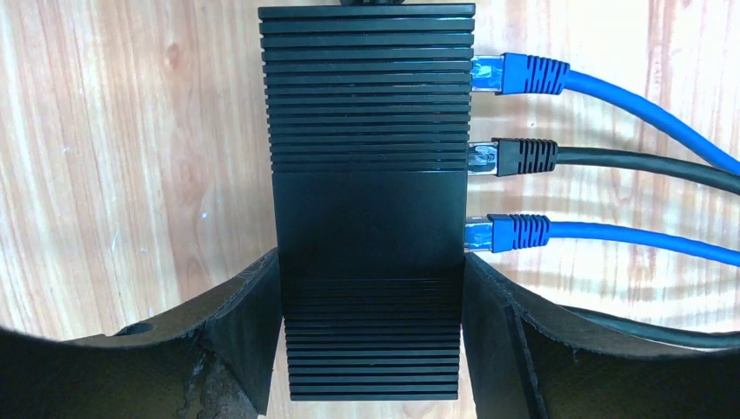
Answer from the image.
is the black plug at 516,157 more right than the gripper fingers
Yes

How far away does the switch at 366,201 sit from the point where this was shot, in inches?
4.9 inches

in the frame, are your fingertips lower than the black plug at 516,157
Yes

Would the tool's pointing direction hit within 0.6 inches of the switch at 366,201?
No

